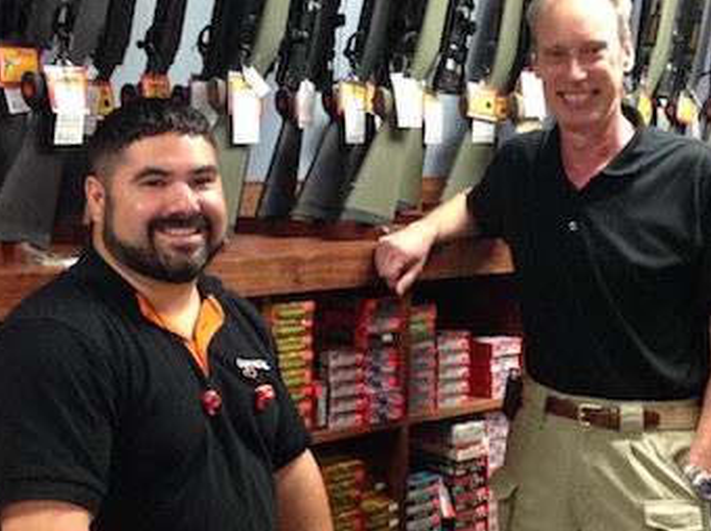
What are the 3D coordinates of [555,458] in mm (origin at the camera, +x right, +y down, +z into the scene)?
(391, 378, 2240)

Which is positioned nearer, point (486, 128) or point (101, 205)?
point (101, 205)

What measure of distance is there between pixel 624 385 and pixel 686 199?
37 cm

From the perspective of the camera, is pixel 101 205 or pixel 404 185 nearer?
pixel 101 205

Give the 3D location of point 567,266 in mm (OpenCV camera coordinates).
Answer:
(406, 2, 2180)

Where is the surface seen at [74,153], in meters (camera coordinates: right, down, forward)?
(-0.52, -0.21, 2.13)

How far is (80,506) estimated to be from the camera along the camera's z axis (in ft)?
4.72

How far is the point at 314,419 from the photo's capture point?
7.81 feet

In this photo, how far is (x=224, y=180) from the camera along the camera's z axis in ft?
7.57

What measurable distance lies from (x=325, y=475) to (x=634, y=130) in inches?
37.7

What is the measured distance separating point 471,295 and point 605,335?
79 centimetres

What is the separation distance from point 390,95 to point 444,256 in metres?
0.39

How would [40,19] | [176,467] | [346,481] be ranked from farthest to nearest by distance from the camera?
[346,481] → [40,19] → [176,467]

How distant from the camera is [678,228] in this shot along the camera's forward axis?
6.96 ft

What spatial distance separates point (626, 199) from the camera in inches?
84.5

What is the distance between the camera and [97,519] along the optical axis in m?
1.57

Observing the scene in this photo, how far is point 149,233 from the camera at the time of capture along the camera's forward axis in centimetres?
161

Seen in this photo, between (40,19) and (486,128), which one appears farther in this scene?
(486,128)

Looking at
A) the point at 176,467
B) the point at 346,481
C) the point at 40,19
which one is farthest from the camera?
the point at 346,481

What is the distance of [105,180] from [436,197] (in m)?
1.78

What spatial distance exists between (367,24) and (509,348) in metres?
0.83

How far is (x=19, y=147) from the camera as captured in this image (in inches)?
80.8

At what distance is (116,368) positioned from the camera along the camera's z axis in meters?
1.52
